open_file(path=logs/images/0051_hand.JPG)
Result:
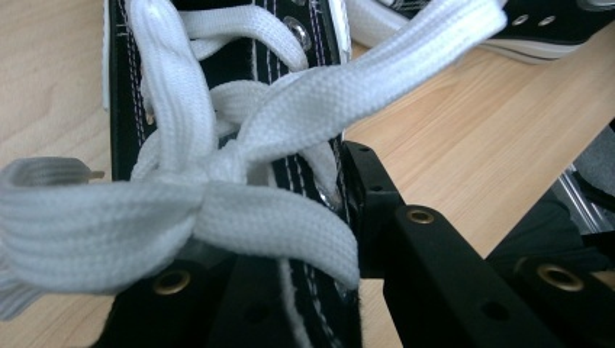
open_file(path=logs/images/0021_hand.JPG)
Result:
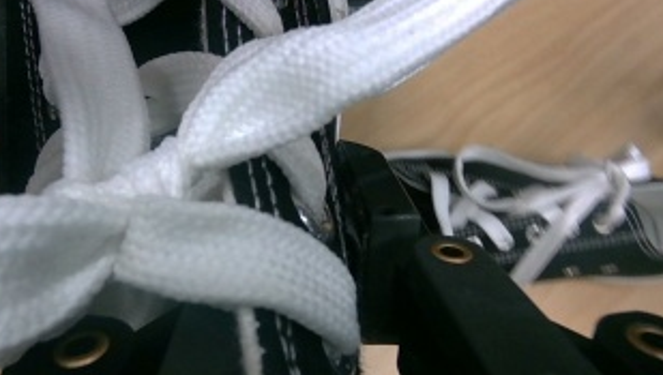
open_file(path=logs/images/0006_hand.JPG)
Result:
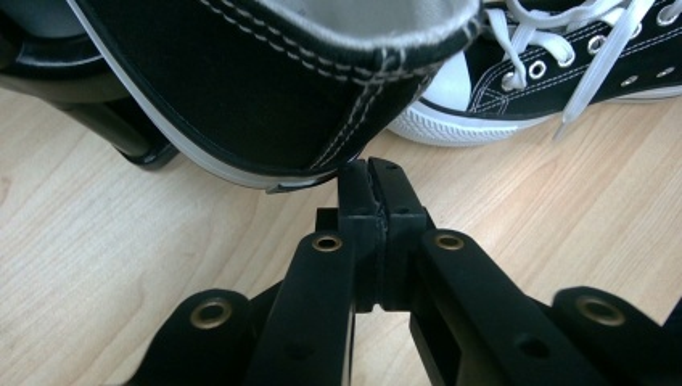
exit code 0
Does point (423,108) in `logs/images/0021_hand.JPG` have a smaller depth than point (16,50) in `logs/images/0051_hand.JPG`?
No.

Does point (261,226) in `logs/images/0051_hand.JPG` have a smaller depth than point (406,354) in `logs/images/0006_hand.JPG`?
Yes.

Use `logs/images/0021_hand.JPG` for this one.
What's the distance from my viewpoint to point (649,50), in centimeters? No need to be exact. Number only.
42

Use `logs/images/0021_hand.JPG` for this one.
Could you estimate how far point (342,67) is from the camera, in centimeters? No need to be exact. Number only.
8

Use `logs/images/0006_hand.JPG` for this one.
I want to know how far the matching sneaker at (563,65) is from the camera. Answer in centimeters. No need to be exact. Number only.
19

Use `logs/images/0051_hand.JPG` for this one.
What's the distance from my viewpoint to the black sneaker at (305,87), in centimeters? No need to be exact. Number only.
8

